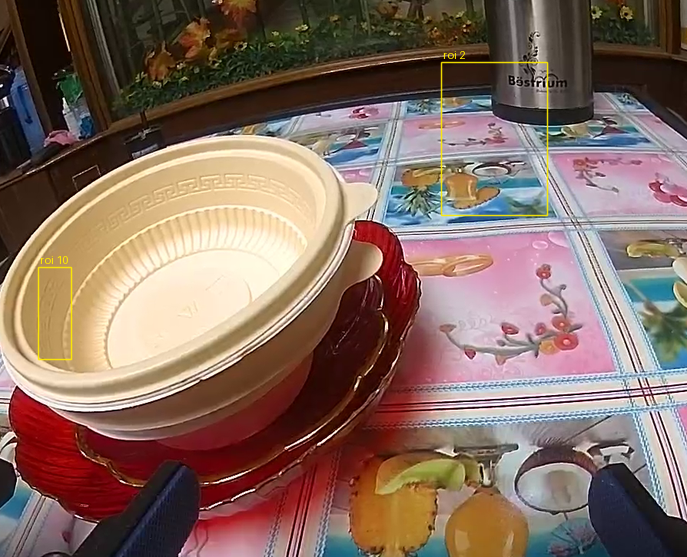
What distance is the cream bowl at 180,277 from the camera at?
around 8.6 inches

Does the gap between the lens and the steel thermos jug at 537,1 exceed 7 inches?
yes

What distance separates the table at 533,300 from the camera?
around 9.4 inches

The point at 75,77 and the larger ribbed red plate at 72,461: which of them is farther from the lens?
the point at 75,77

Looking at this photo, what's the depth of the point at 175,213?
around 9.0 inches

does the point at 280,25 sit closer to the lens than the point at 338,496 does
no

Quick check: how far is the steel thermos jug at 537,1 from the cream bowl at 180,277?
around 17.7 inches

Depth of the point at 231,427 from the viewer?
around 6.1 inches

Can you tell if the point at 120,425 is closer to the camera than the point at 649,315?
yes

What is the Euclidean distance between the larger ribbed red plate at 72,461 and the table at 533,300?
around 9.4 inches

